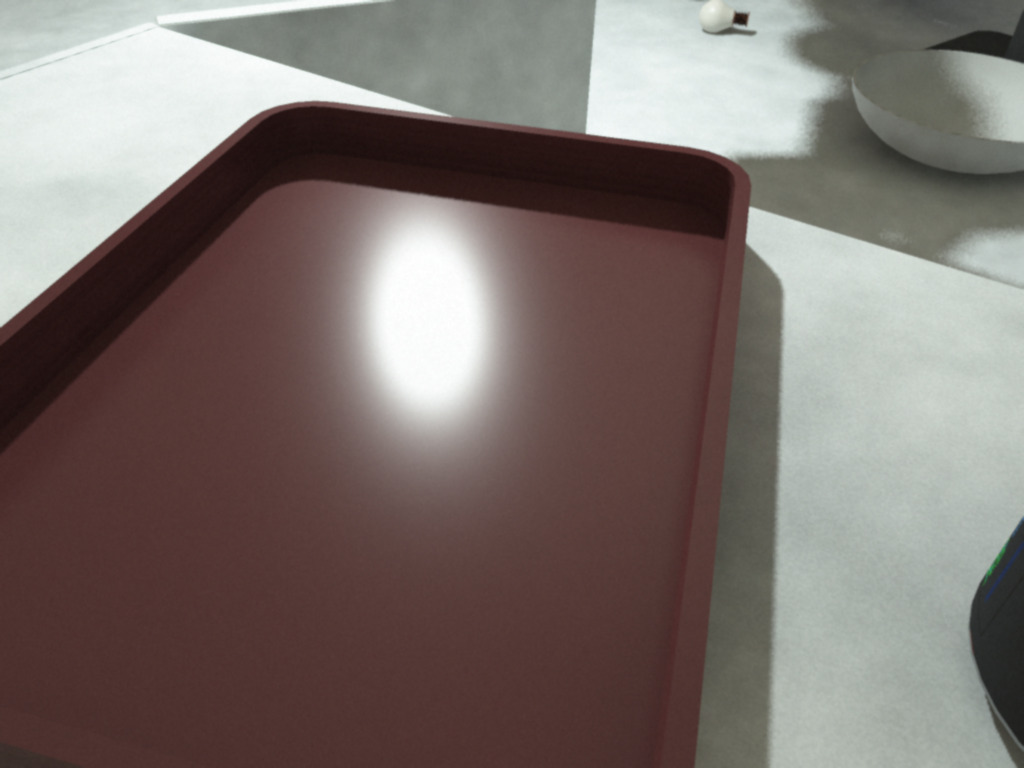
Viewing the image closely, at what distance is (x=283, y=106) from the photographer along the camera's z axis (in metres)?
0.295

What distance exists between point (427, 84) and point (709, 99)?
15.95 inches

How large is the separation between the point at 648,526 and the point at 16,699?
12.4cm

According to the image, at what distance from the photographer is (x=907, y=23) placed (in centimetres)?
97.9

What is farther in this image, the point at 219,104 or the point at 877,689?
the point at 219,104

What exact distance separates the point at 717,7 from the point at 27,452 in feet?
2.987

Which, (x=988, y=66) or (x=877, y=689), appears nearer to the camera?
(x=877, y=689)

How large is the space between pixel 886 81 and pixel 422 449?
73.8 centimetres

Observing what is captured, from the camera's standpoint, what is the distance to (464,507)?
0.598 feet

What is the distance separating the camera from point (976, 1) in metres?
1.046

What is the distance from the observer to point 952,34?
953 millimetres

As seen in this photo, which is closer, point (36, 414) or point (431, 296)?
point (36, 414)

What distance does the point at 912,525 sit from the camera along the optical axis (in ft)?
0.604

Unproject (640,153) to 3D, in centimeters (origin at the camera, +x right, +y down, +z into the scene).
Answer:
(4.3, -7.7, 27.7)

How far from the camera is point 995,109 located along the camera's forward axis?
75.5cm

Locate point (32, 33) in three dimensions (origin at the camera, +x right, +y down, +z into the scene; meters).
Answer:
(-0.524, -0.383, 0.910)

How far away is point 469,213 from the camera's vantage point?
277 mm
